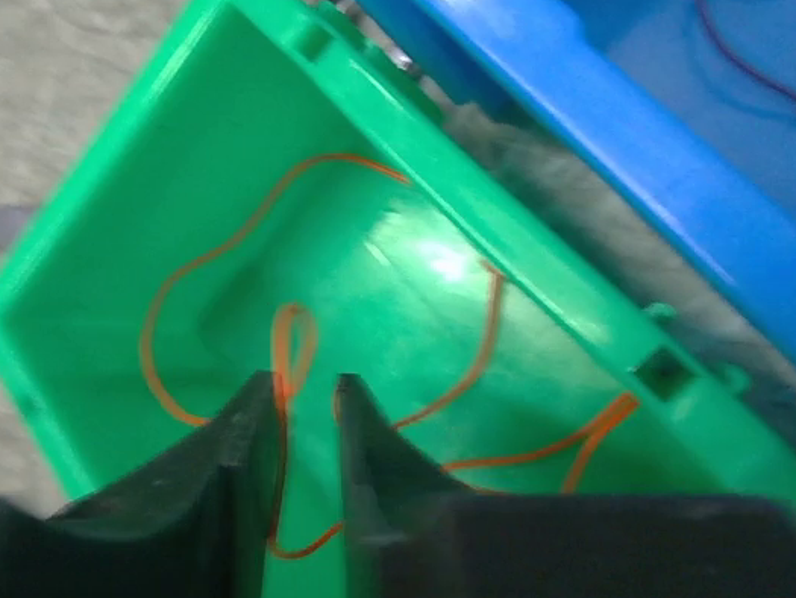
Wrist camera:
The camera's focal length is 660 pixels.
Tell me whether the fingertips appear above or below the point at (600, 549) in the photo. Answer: Above
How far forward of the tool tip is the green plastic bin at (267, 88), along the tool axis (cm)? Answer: Around 6.5 cm
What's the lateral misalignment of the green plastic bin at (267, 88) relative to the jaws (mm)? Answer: Left by 10 mm
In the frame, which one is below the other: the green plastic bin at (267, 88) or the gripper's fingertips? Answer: The gripper's fingertips
